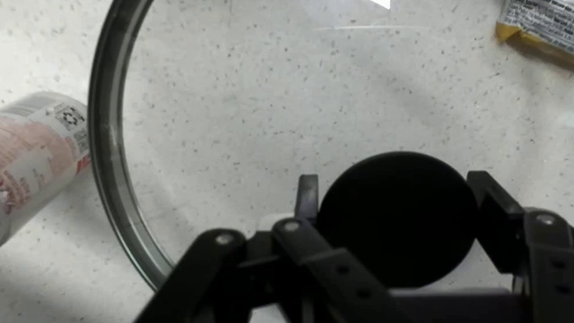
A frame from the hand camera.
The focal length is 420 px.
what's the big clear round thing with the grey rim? It looks like a glass pot lid with a dark knob.
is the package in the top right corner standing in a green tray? no tray, it's lying on the speckled surface
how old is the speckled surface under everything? Can't tell its age from a photo.
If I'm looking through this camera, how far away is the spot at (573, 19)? Close to 223 mm.
